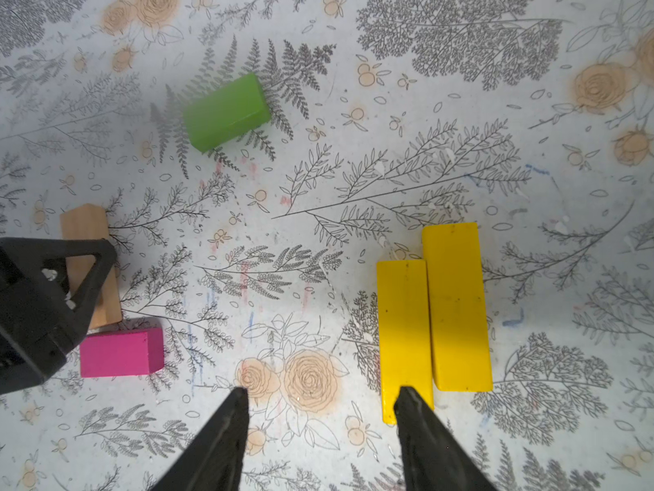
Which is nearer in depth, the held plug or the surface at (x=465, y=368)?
Not found
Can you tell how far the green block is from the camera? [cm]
19.8
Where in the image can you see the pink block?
(x=121, y=353)
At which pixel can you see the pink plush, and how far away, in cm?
Not found
